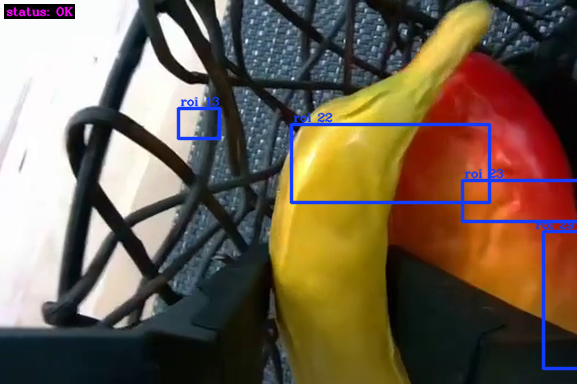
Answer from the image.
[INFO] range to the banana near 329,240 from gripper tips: 3 centimeters
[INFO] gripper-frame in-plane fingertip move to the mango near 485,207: right by 4 centimeters, up by 2 centimeters
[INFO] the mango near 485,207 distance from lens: 9 centimeters
